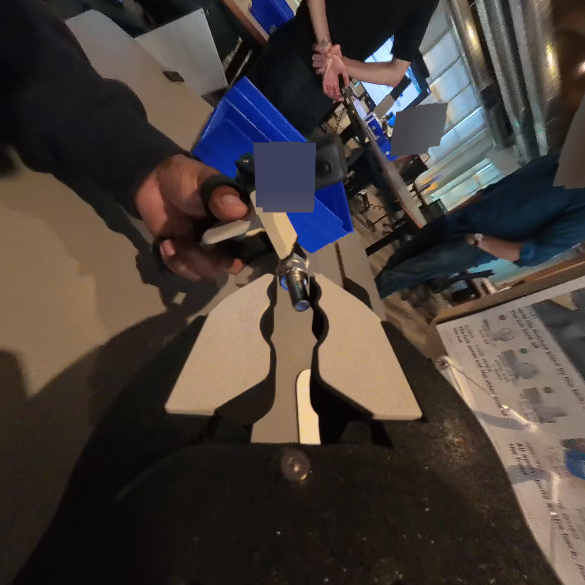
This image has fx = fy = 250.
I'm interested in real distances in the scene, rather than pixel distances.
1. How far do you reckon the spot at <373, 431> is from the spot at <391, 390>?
About 1.3 cm
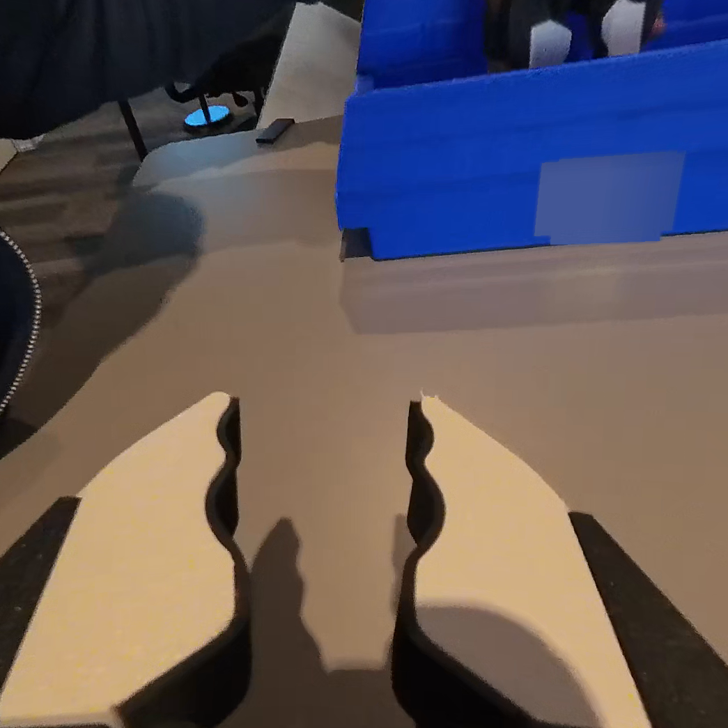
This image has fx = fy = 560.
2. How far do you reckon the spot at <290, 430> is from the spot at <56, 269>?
About 200.2 cm
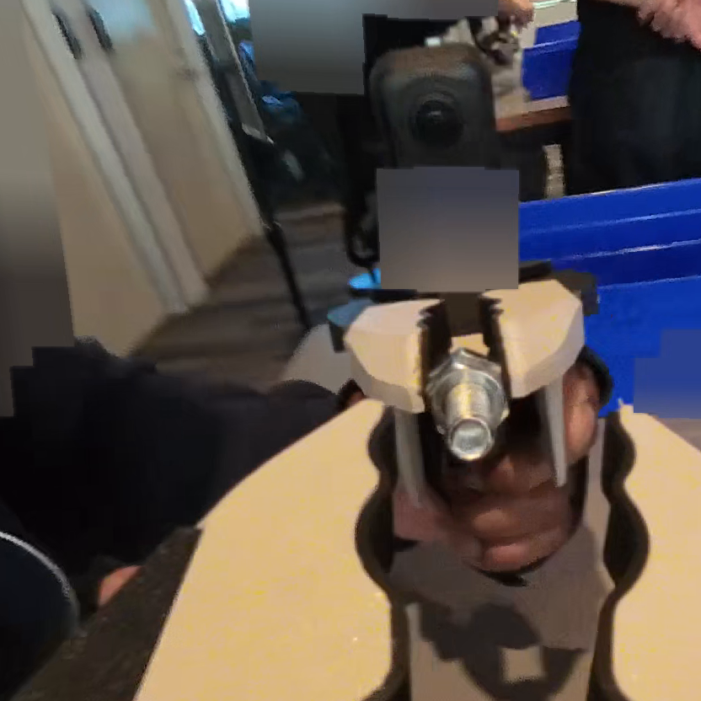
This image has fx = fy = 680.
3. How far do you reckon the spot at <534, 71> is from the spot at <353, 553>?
About 188.4 cm
